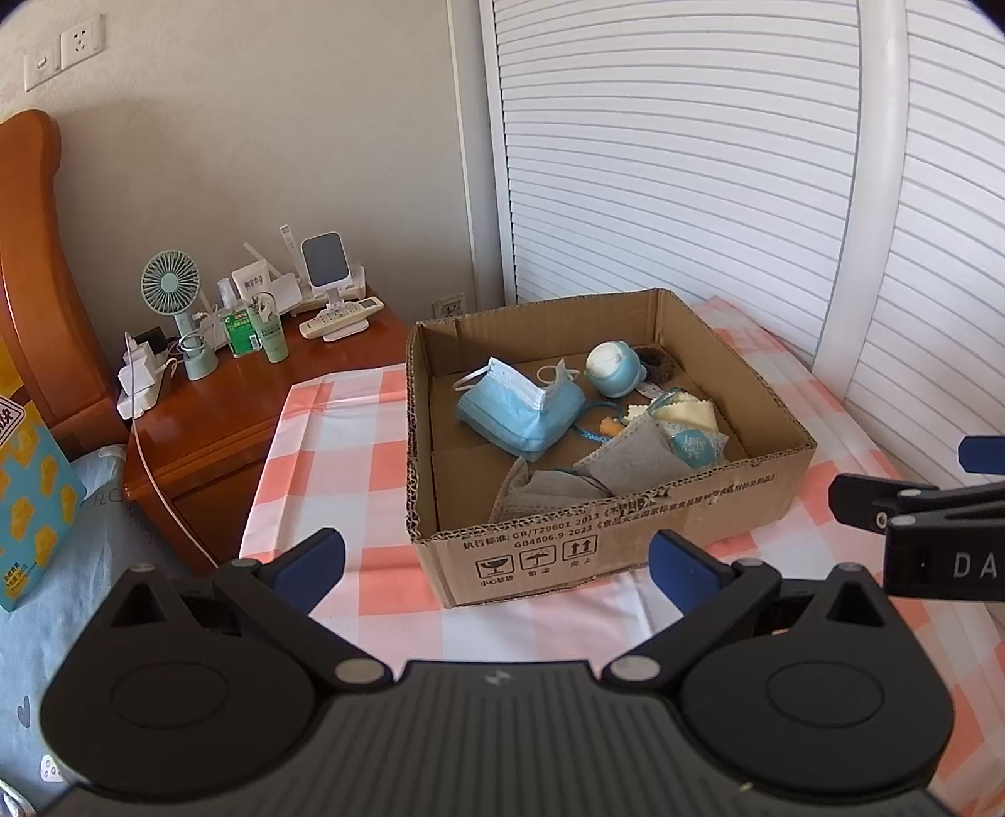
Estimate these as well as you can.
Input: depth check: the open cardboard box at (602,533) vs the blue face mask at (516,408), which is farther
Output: blue face mask
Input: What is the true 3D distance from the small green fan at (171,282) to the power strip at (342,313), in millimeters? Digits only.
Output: 283
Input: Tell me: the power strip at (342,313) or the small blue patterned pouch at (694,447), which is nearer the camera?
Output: small blue patterned pouch
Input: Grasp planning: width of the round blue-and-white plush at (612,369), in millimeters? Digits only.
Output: 47
